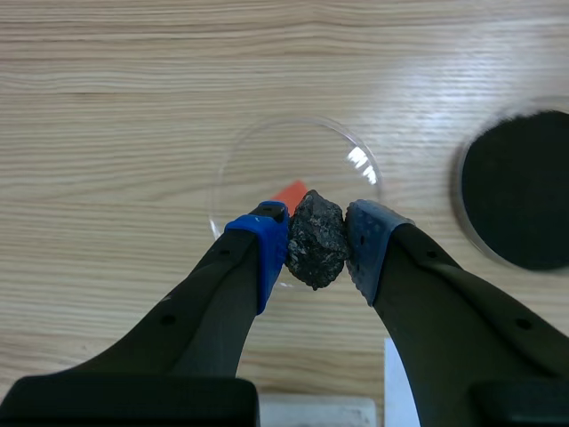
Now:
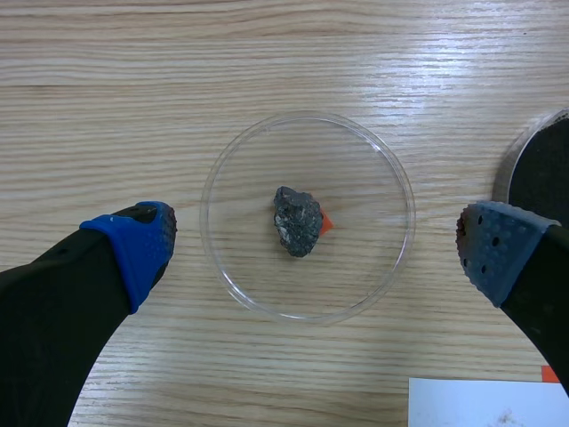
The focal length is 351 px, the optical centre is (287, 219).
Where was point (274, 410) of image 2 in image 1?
[265, 367]
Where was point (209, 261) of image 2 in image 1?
[214, 235]
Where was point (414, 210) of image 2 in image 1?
[385, 193]
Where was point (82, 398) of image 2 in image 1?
hidden
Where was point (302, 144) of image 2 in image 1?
[294, 140]
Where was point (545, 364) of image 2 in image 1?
hidden
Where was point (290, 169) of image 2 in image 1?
[283, 159]
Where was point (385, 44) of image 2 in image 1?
[361, 63]
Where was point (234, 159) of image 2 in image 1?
[238, 151]
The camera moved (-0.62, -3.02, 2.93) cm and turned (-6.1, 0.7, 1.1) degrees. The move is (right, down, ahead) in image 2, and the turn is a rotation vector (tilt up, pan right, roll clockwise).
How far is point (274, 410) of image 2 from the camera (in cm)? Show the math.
In image 1: (265, 367)
Lens distortion: small
Corrected for the turn = (265, 367) rotated by (6.1, -0.7, -1.1) degrees = (264, 325)
Shift in y = 325 - 410 = -85 px
Pixels from centre = 325 - 219 = 106 px
Depth = (focal length · move down - pixels from centre · move ahead) / shift = (351 · (-3.02) - 106 · 2.93) / (-85) = (-1060.02 - 310.58) / (-85) = -1370.6 / (-85) = 16.1 cm
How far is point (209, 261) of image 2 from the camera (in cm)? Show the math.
In image 1: (214, 235)
Lens distortion: small
Corrected for the turn = (214, 235) rotated by (6.1, -0.7, -1.1) degrees = (209, 199)
Shift in y = 199 - 261 = -62 px
Pixels from centre = 199 - 219 = -20 px
Depth = (focal length · move down - pixels from centre · move ahead) / shift = (351 · (-3.02) - (-20) · 2.93) / (-62) = (-1060.02 - (-58.6)) / (-62) = -1001.42 / (-62) = 16.2 cm
